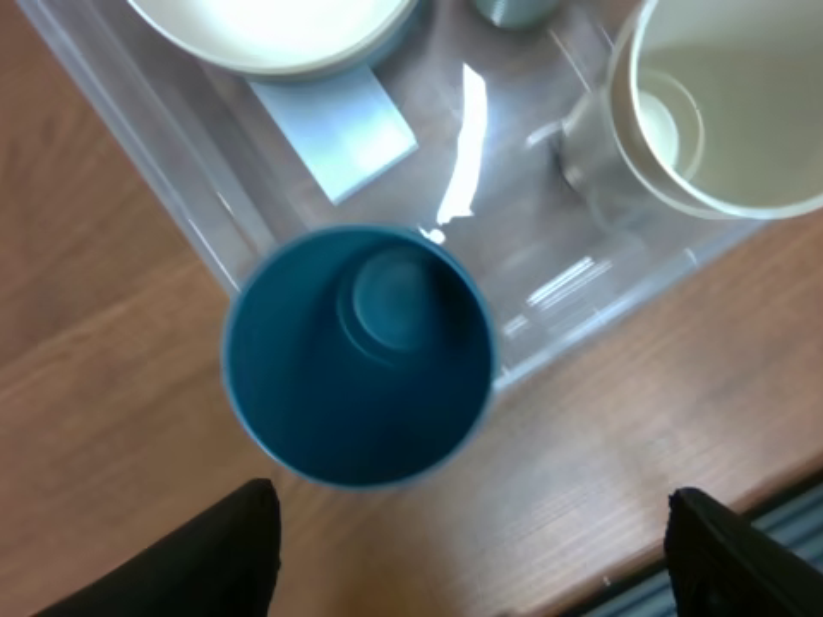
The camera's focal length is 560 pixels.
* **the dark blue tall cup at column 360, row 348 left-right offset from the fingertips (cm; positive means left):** +8
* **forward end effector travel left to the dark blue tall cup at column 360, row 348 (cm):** 25
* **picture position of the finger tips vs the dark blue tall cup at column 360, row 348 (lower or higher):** lower
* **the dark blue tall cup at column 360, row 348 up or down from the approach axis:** down
